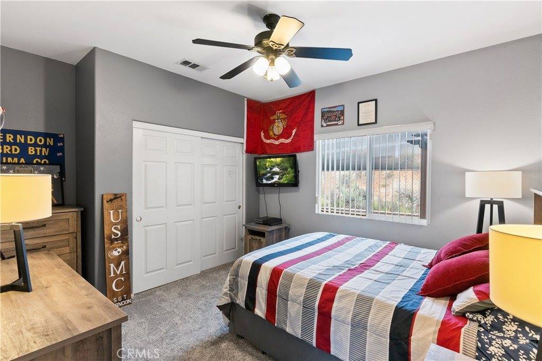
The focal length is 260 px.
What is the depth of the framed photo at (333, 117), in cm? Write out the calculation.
Edge pixels: (320, 116), (344, 116)
Physical size ≈ 34.9 cm
Size in the image = 344 − 320 = 24 px
Depth = focal length × physical size / size in the image = 260 × 34.9 / 24 = 378.1 cm
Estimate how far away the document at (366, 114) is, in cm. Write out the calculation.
Edge pixels: (367, 100), (367, 125)
Physical size ≈ 33.6 cm
Size in the image = 125 − 100 = 25 px
Depth = focal length × physical size / size in the image = 260 × 33.6 / 25 = 349.4 cm
